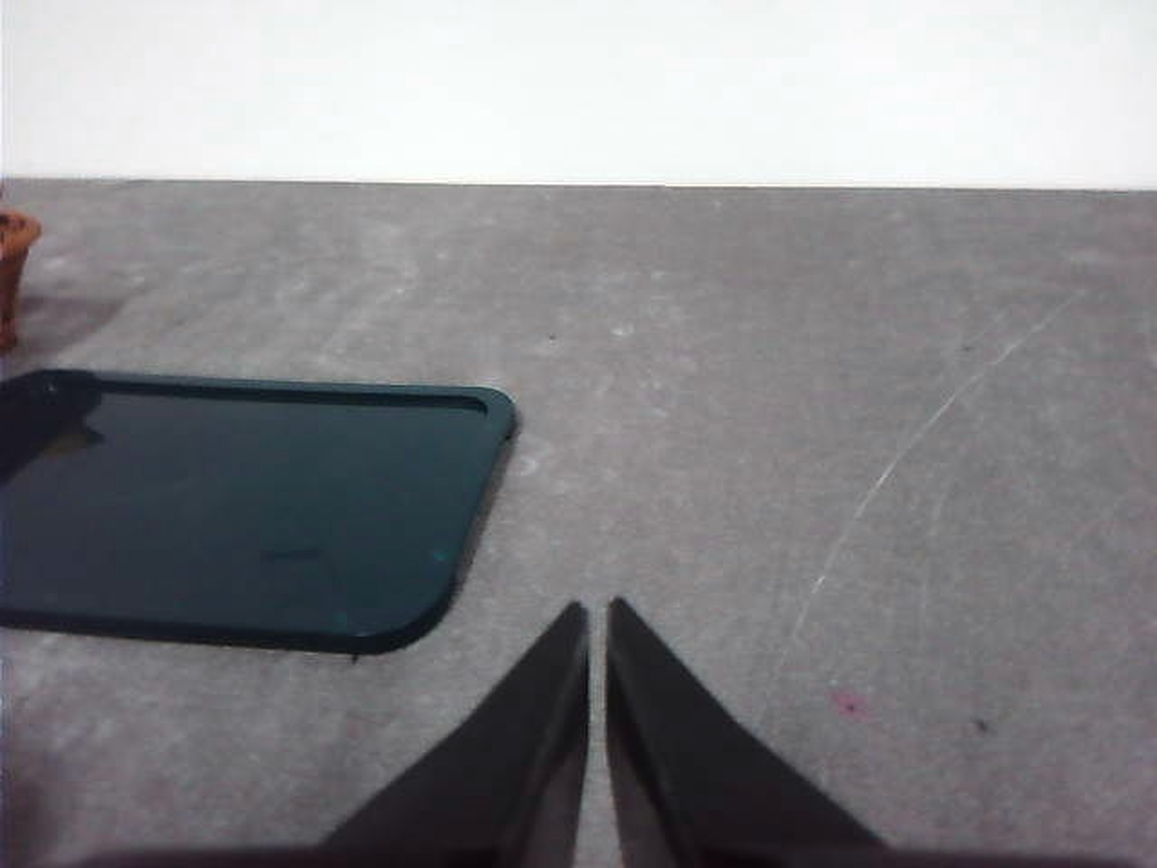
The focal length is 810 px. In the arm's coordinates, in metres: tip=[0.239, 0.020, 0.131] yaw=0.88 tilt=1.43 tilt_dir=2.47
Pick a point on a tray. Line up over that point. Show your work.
Tray: at (237, 509)
Spot straight below the gripper: below the picture
Offset right in the picture: about -0.155 m
Offset up in the picture: about 0.181 m
Picture right, in the arm's axes = (cos(yaw), sin(yaw)) = (cos(0.88), sin(0.88)) = (0.637, 0.771)
Picture up, in the arm's axes = (-sin(yaw), cos(yaw)) = (-0.771, 0.637)
Move = offset right * picture right + offset up * picture up = -0.155 * (0.637, 0.771) + 0.181 * (-0.771, 0.637) = (-0.238, -0.004) m
Target = tip + move = (0.239, 0.020) + (-0.238, -0.004) = (0.001, 0.016) m
Length of the move = sqrt((-0.238)^2 + (-0.004)^2) = 0.238 m
Lined up to begin with (within 0.02 m)? 0.238 >= 0.02, so no
